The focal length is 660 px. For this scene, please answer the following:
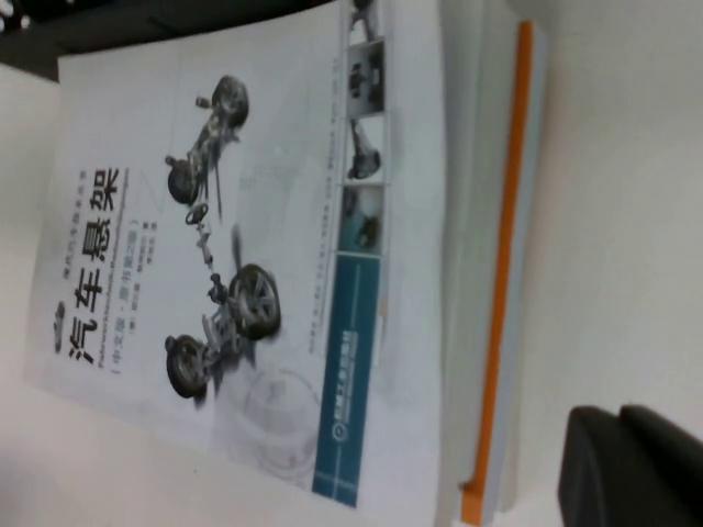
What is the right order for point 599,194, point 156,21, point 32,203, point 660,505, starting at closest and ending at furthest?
point 660,505
point 599,194
point 156,21
point 32,203

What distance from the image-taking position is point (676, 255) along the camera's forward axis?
0.25 meters

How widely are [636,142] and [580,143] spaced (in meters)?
0.02

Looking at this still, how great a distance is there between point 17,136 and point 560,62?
0.45 meters

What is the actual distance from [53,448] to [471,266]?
1.151 ft

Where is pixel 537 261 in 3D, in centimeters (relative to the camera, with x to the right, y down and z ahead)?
(7.8, -0.7, 27.6)

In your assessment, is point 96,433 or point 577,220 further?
point 96,433

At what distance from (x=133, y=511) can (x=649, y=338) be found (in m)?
0.31

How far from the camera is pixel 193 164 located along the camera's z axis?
30.7 centimetres

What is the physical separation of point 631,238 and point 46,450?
40.1cm

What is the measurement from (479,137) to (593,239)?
0.07m

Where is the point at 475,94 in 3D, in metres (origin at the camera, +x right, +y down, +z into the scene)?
(0.044, -0.065, 0.236)

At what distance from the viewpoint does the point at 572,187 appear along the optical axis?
0.893 ft

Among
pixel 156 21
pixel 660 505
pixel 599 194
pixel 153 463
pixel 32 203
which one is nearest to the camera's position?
pixel 660 505

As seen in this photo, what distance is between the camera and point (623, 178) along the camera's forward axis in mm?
261

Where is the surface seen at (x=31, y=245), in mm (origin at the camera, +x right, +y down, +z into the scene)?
(-242, -25, 512)

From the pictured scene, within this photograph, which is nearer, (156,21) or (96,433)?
(156,21)

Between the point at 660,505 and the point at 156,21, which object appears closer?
the point at 660,505

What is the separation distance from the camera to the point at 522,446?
0.27m

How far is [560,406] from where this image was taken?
0.865 ft

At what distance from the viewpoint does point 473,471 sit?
0.25m

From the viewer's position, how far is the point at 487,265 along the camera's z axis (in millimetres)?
246

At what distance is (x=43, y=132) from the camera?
0.52 metres
